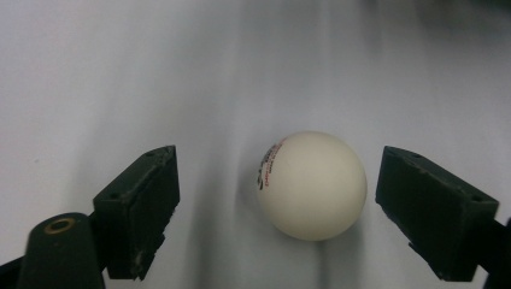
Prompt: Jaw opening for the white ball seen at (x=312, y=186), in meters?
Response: about 0.036 m

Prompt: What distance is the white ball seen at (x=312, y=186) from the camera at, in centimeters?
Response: about 8.2 cm

